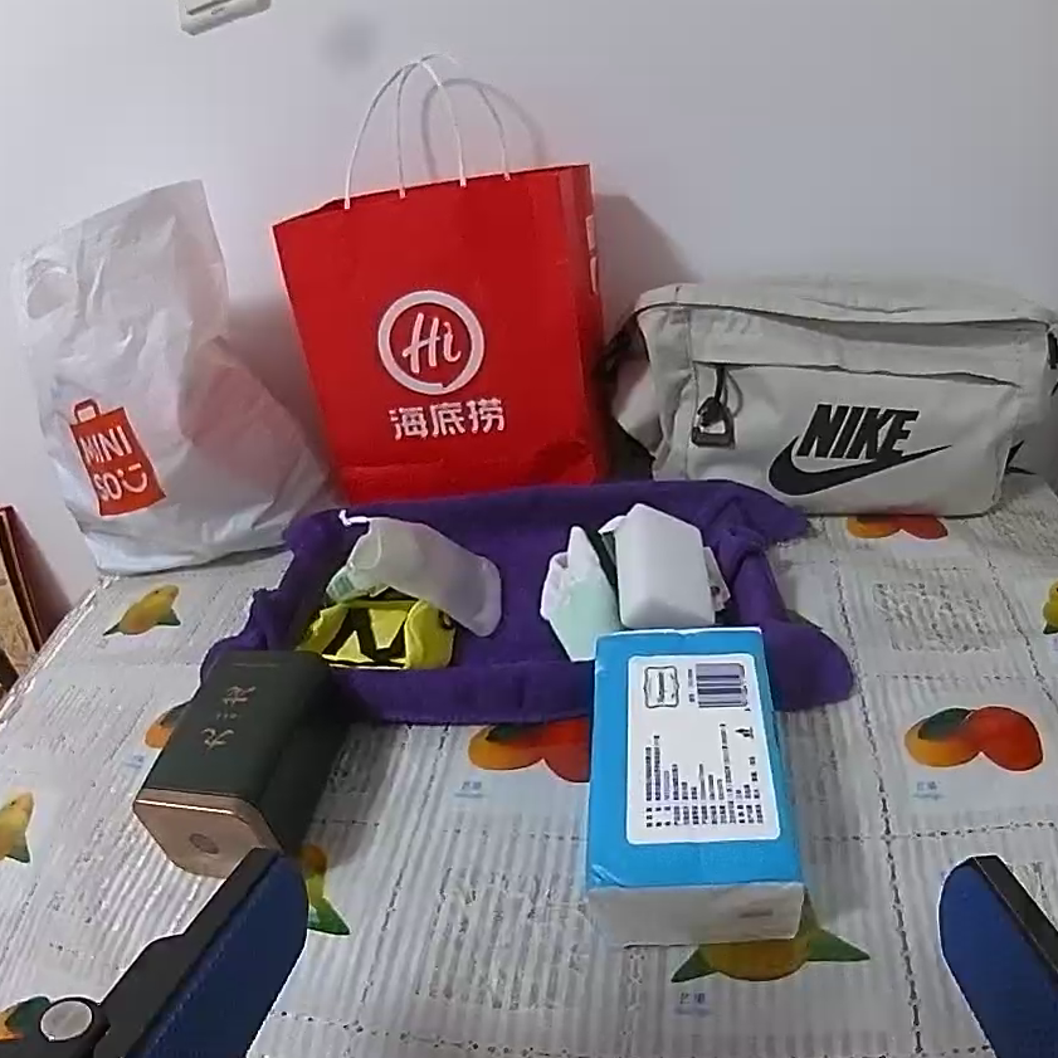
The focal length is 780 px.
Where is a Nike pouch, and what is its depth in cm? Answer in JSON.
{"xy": [843, 399], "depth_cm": 54.5}
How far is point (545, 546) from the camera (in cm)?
58.6
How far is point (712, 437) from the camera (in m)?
0.576
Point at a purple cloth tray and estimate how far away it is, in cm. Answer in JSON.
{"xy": [515, 672], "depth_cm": 43.2}
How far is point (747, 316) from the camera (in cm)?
53.9
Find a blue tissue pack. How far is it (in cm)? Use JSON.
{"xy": [688, 791], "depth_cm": 33.2}
